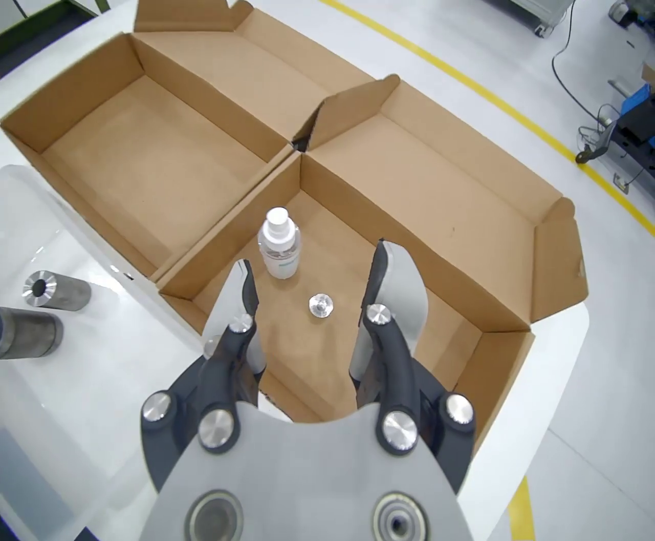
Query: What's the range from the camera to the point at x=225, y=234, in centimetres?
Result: It's 25.9 cm away.
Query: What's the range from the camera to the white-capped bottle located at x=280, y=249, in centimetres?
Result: It's 20.9 cm away.
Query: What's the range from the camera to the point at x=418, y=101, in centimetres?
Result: It's 37.9 cm away.
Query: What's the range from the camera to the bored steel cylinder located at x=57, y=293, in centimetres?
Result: It's 23.7 cm away.
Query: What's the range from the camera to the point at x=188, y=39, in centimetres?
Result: It's 35.6 cm away.
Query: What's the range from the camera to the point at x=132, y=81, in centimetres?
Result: It's 36.6 cm away.
